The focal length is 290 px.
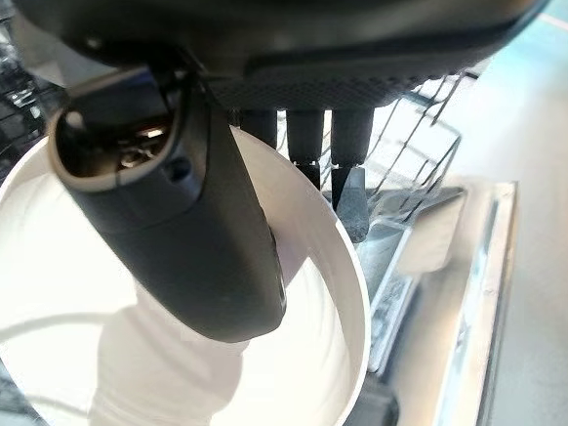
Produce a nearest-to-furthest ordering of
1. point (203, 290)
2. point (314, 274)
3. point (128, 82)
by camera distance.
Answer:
1. point (128, 82)
2. point (203, 290)
3. point (314, 274)

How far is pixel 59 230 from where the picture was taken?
0.132m

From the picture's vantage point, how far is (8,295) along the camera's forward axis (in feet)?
0.423

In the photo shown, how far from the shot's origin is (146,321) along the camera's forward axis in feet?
0.491

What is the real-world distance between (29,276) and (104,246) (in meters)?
0.035

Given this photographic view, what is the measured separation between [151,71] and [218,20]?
0.043 feet

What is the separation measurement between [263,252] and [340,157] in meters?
0.064

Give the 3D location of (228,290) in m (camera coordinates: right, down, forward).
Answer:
(-0.014, 0.020, 0.074)

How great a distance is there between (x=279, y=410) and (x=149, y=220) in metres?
0.115

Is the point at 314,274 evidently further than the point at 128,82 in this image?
Yes

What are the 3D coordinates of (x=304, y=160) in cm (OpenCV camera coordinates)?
(0.9, -2.3, 13.2)

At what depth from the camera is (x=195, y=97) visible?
5.3 centimetres

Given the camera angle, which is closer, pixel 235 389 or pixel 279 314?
pixel 279 314

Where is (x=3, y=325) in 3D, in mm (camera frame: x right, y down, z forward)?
(-128, 51, 128)

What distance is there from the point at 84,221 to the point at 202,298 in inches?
3.80

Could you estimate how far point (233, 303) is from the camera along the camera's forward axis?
0.078 m

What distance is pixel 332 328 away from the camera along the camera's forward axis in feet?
0.388

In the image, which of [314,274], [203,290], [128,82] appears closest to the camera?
[128,82]

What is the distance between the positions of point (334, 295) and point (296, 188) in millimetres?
45

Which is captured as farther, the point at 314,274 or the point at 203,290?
the point at 314,274

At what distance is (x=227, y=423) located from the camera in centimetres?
13.4

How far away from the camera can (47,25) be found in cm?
4.4

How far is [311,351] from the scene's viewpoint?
4.91 inches
